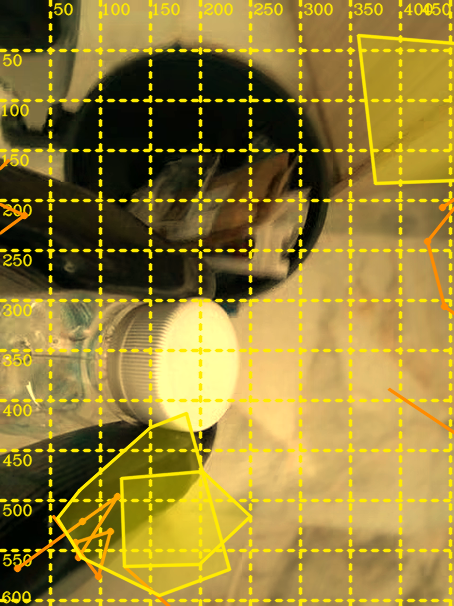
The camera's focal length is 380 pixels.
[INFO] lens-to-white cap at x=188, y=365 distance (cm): 8.0
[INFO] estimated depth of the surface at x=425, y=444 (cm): 80.3
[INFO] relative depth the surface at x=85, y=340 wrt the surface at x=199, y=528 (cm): -57.9
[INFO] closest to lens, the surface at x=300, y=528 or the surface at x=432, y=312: surface at x=300, y=528
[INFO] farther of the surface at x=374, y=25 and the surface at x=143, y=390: surface at x=374, y=25
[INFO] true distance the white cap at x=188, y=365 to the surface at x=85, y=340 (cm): 2.7
